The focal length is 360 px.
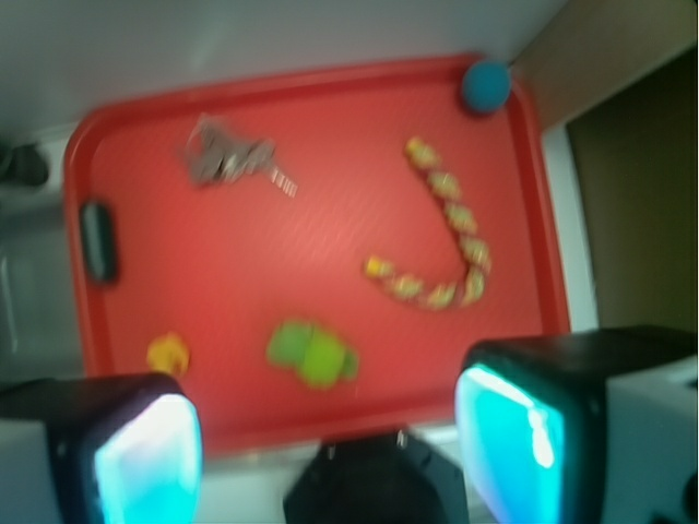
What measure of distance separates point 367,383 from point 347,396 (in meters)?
0.019

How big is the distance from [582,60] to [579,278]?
17.9 cm

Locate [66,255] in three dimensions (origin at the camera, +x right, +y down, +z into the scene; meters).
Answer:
(-0.224, -0.009, 0.291)

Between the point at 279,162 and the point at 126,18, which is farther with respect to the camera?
the point at 279,162

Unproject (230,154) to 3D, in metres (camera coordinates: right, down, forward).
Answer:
(-0.081, -0.091, 0.288)

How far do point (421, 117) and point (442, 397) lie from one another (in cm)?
23.6

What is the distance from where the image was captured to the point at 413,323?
0.976 ft

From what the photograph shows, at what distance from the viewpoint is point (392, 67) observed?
0.281 metres

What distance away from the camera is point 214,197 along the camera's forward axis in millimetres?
291

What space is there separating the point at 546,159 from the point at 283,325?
0.876ft

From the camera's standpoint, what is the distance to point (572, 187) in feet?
1.014

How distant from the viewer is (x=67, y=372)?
293mm

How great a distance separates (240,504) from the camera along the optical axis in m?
0.296

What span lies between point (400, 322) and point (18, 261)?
33.2cm

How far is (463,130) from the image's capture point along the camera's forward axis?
302 mm

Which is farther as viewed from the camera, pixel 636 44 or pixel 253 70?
pixel 253 70

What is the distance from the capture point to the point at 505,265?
302mm

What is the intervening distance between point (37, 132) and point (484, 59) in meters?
0.378

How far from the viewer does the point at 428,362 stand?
0.975ft

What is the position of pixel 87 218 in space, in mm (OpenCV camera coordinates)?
(-190, -38, 271)

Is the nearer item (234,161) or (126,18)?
(126,18)
